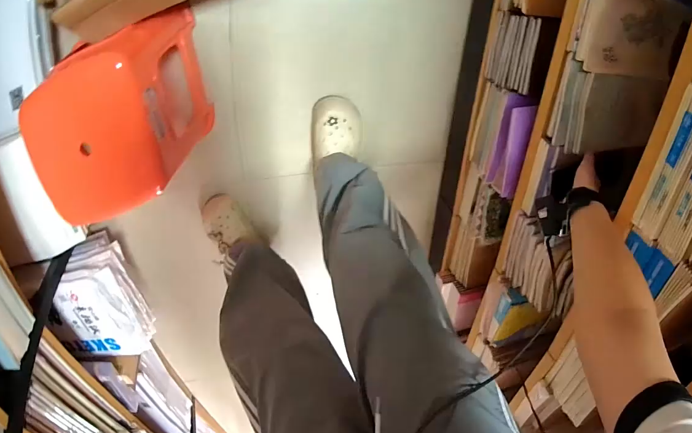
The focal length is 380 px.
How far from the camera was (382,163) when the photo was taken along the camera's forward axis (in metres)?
0.88

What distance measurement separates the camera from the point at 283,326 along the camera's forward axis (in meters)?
0.66

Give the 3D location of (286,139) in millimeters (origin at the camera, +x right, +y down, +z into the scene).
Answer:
(-134, -165, 803)

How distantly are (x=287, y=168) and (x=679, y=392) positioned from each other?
2.629 ft

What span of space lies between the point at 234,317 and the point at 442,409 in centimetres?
44.0

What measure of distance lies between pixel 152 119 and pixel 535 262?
0.66m

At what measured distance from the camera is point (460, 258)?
895 mm

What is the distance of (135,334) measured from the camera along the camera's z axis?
30.81 inches

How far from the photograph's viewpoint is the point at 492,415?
0.38 meters

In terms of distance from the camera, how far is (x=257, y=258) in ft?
2.60

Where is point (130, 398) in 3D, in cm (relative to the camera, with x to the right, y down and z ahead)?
(-59.1, 43.3, 77.3)

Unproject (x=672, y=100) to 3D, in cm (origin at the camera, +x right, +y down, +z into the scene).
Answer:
(33.8, -13.5, 27.6)

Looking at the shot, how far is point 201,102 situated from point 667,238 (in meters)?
0.76

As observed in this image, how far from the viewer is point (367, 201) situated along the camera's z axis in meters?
0.69

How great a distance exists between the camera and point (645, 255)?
0.35 m

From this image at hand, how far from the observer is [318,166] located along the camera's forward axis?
780mm
